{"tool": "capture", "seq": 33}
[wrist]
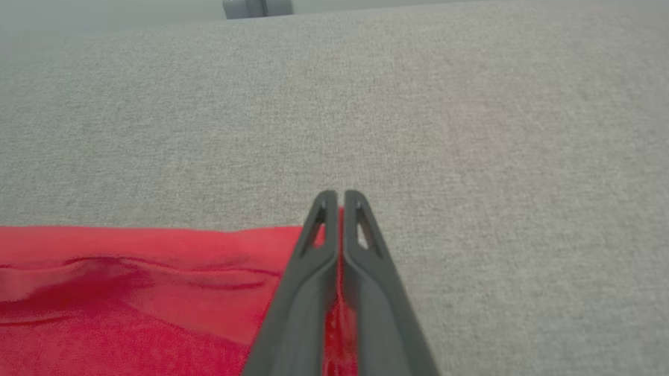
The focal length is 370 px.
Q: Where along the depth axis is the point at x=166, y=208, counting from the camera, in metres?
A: Around 0.191 m.
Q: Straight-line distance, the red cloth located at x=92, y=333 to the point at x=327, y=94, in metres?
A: Around 0.177 m.
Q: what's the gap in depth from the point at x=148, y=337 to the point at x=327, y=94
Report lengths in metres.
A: Around 0.079 m.
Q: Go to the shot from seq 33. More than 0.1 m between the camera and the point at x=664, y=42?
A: Yep.
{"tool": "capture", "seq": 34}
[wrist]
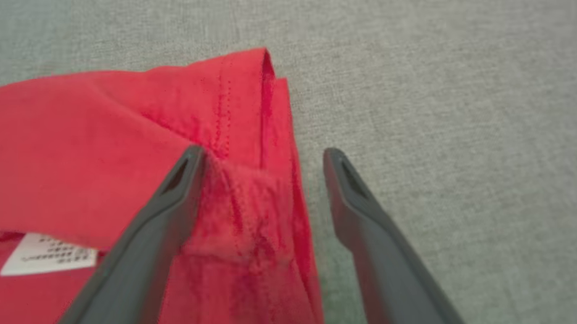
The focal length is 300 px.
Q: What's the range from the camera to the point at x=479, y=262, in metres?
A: Around 0.106 m.
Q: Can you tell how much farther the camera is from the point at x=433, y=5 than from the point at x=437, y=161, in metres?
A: Around 0.027 m.
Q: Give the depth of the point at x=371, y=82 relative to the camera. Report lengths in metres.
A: Around 0.130 m.
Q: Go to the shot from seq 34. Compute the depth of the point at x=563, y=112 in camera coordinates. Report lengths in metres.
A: Around 0.123 m.
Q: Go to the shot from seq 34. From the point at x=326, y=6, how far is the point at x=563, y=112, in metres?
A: Around 0.111 m.
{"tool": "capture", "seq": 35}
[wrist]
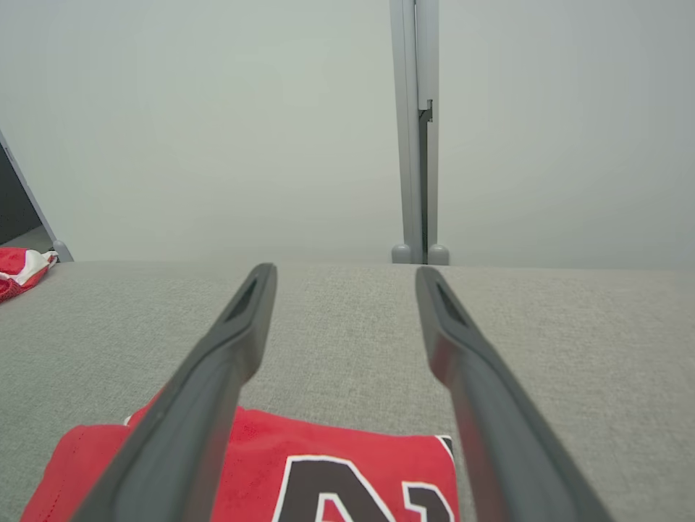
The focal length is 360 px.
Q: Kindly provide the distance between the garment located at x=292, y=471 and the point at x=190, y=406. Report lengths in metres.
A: Around 0.127 m.
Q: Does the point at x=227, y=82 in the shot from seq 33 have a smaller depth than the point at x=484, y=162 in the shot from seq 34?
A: Nope.
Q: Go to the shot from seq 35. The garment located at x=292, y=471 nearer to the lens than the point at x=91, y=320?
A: Yep.
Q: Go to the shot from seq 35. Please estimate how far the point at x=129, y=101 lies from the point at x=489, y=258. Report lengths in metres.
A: Around 0.776 m.
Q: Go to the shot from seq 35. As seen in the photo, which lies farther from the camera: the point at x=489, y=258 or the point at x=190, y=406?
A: The point at x=489, y=258.
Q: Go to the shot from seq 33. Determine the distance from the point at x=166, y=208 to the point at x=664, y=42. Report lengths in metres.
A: Around 0.357 m.
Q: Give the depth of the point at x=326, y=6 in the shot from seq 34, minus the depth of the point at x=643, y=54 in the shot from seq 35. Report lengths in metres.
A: -0.299 m.
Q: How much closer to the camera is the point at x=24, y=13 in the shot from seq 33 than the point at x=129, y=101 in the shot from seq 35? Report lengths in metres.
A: 0.110 m.
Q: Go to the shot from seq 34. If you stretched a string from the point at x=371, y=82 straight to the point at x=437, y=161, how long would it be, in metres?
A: Around 0.042 m.
